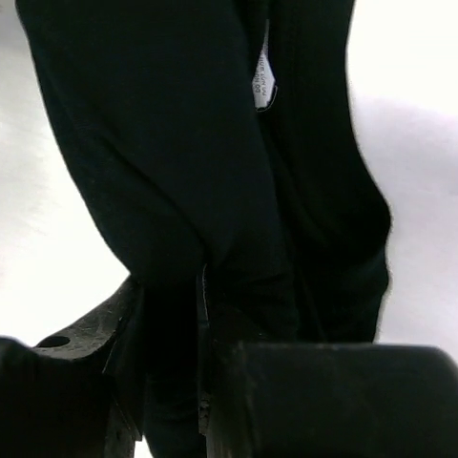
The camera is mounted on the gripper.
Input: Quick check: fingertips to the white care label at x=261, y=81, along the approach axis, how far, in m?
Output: 0.045 m more.
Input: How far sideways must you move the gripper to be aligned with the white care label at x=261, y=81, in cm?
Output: I'd say 3.1 cm to the right.
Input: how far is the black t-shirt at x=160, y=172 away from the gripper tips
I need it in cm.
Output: My estimate: 4.9 cm.
